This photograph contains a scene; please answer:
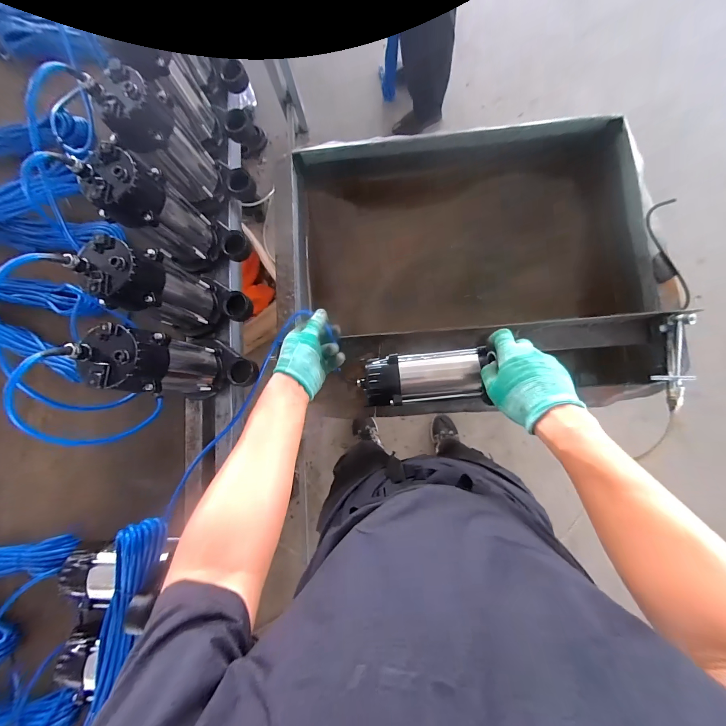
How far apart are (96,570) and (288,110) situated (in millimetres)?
1665

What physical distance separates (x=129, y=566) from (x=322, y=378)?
39.8 cm

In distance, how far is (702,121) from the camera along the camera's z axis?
1242 mm

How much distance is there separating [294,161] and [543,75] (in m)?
1.479

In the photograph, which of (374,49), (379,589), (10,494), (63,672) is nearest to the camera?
(379,589)

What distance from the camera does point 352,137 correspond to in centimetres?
162.5

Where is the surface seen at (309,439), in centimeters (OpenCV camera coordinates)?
(-24.4, 34.6, 141.2)

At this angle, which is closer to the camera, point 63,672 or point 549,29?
point 63,672

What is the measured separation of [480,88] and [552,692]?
1.978 metres

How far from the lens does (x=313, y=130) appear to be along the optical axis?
1606 mm

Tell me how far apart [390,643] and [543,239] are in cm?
77.2

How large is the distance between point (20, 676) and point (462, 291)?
5.421 ft

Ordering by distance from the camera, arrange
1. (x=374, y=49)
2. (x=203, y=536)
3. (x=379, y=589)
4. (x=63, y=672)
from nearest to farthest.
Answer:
1. (x=379, y=589)
2. (x=203, y=536)
3. (x=63, y=672)
4. (x=374, y=49)

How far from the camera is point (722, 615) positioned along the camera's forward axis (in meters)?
0.252

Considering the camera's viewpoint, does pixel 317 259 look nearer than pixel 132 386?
No

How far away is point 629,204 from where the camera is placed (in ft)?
2.024

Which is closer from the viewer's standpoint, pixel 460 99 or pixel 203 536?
pixel 203 536

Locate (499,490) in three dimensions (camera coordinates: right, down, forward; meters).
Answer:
(0.193, 0.181, 0.441)

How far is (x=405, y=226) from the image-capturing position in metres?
0.805

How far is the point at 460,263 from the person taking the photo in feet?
2.620

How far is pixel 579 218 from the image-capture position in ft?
2.243

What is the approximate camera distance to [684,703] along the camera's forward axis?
15.5 centimetres

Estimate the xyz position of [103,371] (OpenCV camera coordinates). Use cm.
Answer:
(-33.6, 1.1, 40.4)
